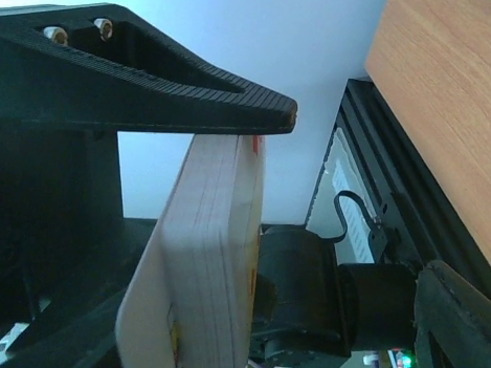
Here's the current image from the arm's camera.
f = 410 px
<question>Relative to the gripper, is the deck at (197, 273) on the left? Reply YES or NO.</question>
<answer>YES</answer>
